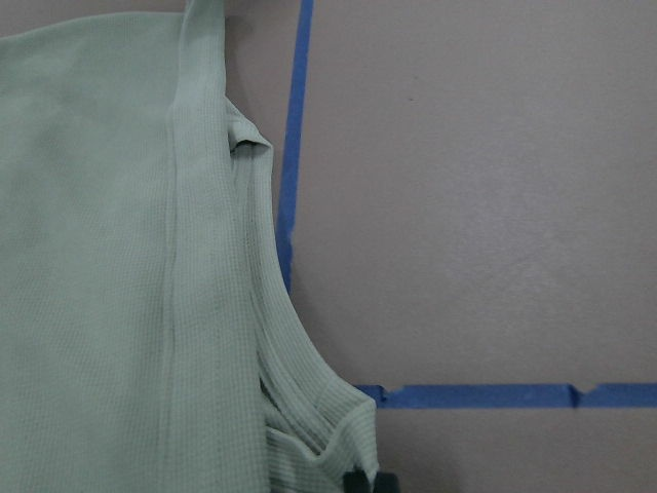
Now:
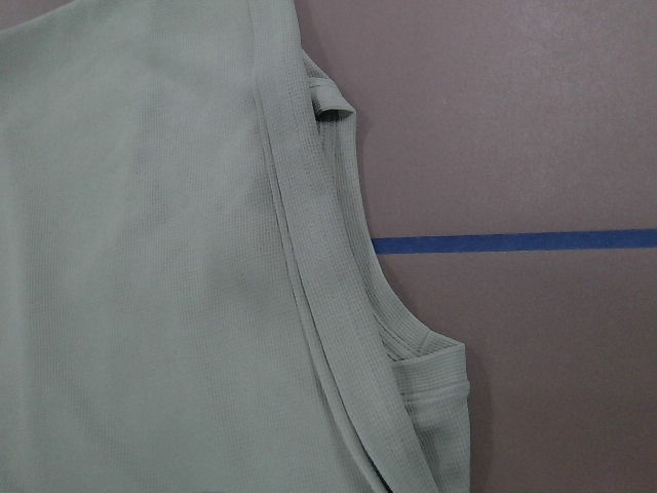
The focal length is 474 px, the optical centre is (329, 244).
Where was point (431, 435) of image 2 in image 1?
out of view
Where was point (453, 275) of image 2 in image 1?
out of view
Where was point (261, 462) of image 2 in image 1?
out of view
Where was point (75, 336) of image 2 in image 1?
out of view
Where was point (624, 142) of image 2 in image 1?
out of view
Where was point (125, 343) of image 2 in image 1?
out of view
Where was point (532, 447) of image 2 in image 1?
out of view
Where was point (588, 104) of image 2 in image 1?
out of view
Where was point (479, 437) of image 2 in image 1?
out of view
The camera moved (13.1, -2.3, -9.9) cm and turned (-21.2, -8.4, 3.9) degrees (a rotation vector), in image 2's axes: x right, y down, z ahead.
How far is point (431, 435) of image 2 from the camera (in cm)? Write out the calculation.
Same point in image 1: out of view, so can't triangulate
Estimated depth: about 25.2 cm
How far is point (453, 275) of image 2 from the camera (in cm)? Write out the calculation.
Same point in image 1: out of view, so can't triangulate
Estimated depth: about 27.0 cm
